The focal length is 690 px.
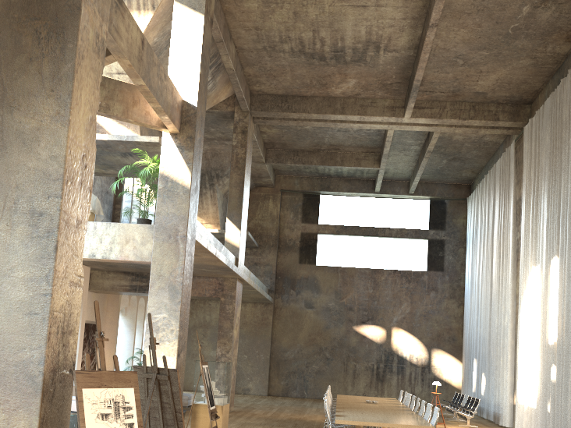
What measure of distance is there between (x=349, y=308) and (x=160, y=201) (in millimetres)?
17186

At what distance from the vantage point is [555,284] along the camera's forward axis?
1584 cm

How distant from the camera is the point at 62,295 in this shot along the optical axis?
5.61 meters

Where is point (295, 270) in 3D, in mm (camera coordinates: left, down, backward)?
(-416, 2401, -29117)

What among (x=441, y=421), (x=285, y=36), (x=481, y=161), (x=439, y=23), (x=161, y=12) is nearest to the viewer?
(x=161, y=12)

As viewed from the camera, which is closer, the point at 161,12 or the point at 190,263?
the point at 190,263

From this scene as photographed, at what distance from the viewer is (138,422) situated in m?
5.66

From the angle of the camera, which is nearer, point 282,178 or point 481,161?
point 481,161

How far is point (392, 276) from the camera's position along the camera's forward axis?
94.3 feet

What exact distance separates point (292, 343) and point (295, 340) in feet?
0.54

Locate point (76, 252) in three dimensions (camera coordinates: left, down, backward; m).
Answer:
(1.79, 0.34, -5.90)

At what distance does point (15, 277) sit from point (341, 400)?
11743 mm

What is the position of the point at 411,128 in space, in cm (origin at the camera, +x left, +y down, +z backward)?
(-382, -258, -2108)

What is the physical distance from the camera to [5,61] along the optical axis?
19.2 ft

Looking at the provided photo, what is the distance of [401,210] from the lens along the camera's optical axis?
58.1 m

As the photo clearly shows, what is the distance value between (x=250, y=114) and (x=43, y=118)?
49.9 ft

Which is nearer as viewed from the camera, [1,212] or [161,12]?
[1,212]

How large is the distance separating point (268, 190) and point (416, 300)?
7826 mm

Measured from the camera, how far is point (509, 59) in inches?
682

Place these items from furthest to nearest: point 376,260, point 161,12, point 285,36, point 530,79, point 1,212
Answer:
point 376,260 → point 530,79 → point 285,36 → point 161,12 → point 1,212

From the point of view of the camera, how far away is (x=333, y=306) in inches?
1128

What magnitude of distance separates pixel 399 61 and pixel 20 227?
13929mm

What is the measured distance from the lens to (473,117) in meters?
20.1
